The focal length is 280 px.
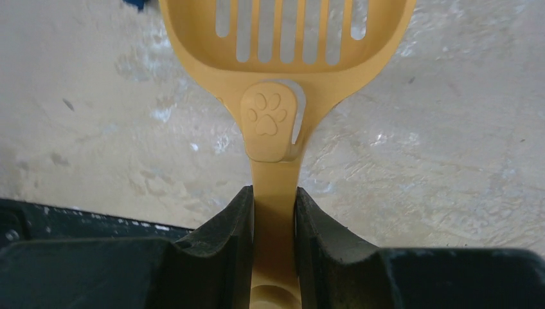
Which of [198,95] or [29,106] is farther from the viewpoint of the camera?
[29,106]

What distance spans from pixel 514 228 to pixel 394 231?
11.1cm

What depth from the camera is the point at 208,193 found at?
31.7 cm

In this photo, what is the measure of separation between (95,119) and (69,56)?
0.067 metres

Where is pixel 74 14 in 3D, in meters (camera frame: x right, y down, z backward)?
(-0.197, -0.139, -0.267)

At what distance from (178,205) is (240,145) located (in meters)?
0.112

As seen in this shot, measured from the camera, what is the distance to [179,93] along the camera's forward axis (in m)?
0.279

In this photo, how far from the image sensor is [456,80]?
0.760 ft

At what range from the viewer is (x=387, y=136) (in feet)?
0.850

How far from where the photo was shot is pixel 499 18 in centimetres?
21.1

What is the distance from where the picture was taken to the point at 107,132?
31.1cm

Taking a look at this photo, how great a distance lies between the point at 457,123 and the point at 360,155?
0.288 feet

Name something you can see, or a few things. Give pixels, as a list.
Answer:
- yellow slotted scoop (283,51)

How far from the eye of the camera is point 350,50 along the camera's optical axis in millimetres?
116

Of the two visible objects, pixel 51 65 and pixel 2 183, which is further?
pixel 2 183

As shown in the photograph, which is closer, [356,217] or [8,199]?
[356,217]

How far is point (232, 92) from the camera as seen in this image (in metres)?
0.102

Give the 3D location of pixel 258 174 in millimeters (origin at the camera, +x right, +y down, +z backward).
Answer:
(-7, 6, -109)
